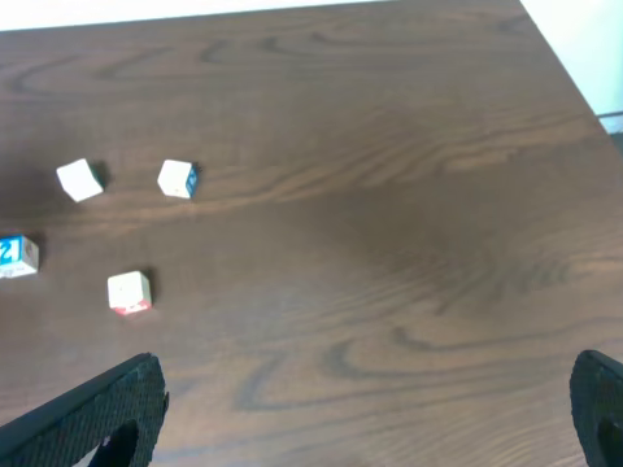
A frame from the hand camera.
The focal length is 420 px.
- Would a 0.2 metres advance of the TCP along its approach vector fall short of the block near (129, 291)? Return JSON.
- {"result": true}
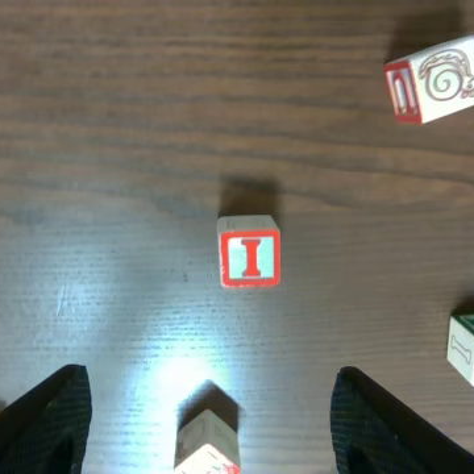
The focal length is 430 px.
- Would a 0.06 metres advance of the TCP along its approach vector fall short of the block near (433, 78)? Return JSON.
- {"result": true}
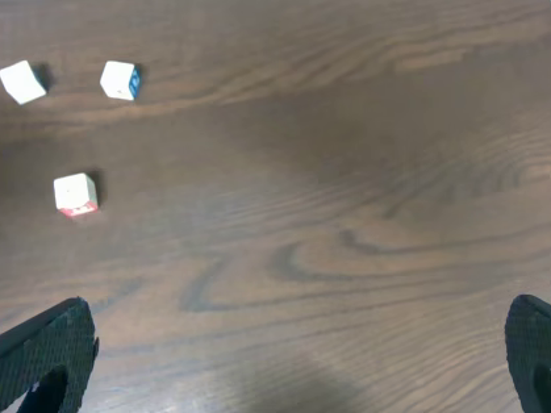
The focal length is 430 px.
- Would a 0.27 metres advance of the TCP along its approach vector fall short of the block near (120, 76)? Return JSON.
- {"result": true}
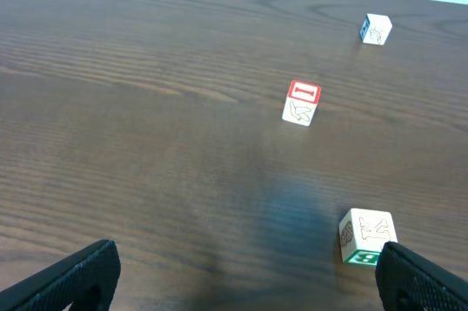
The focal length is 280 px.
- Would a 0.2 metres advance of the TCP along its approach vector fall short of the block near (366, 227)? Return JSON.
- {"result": false}
